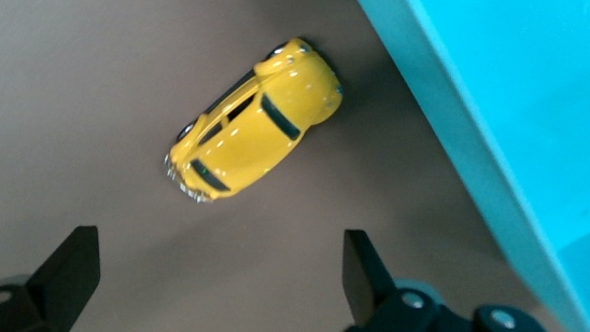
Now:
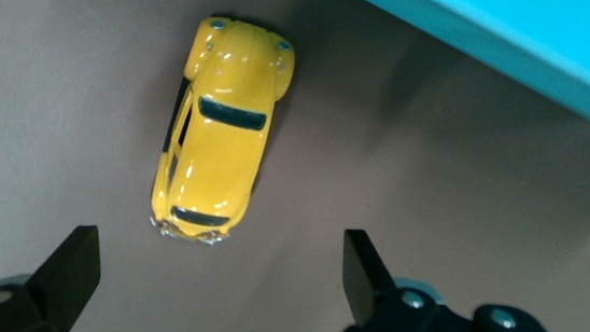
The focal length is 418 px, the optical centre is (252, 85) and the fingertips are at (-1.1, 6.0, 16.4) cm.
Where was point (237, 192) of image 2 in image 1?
[249, 173]
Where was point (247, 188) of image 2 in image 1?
[258, 174]
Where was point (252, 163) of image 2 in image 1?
[272, 159]
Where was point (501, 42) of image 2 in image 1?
[490, 161]
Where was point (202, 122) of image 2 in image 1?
[256, 111]
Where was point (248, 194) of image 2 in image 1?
[255, 178]
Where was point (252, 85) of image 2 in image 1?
[303, 106]
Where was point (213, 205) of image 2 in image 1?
[226, 173]
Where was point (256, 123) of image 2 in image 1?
[291, 134]
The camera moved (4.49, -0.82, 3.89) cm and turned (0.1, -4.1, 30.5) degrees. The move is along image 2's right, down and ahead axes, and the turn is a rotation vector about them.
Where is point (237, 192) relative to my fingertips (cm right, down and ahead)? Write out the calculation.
Same point in image 1: (249, 173)
Lens distortion: small
Corrected for the turn = (249, 173) rotated by (-0.1, 4.1, -30.5) degrees = (323, 156)
Parallax in x = 323 - 237 = 86 px
Pixels from centre = 323 - 252 = 71 px
Depth = (focal length * move right - pixels from centre * move ahead) / parallax = (418 * 4.49 - 71 * 3.89) / 86 = (1876.82 - 276.19) / 86 = 1600.63 / 86 = 18.6 cm
Right of the camera = (x - centre x) * depth / focal length = (237 - 252) * 18.6 / 418 = -0.7 cm
Down from the camera = (y - centre y) * depth / focal length = (192 - 85) * 18.6 / 418 = 4.8 cm
Offset = (right, down, depth) - fingertips = (-0.7, 4.8, 18.6) - (-1.1, 6.0, 16.4) = (0.4, -1.2, 2.2) cm
Between the fingers? no
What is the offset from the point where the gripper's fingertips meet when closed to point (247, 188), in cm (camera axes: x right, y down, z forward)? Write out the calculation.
Same point in image 1: (258, 174)
Lens distortion: small
Corrected for the turn = (258, 174) rotated by (-0.1, 4.1, -30.5) degrees = (332, 152)
Parallax in x = 332 - 247 = 85 px
Pixels from centre = 332 - 252 = 80 px
Depth = (focal length * move right - pixels from centre * move ahead) / parallax = (418 * 4.49 - 80 * 3.89) / 85 = (1876.82 - 311.2) / 85 = 1565.62 / 85 = 18.4 cm
Right of the camera = (x - centre x) * depth / focal length = (247 - 252) * 18.4 / 418 = -0.2 cm
Down from the camera = (y - centre y) * depth / focal length = (188 - 85) * 18.4 / 418 = 4.5 cm
Offset = (right, down, depth) - fingertips = (-0.2, 4.5, 18.4) - (-1.1, 6.0, 16.4) = (0.9, -1.5, 2.0) cm
Between the fingers? no
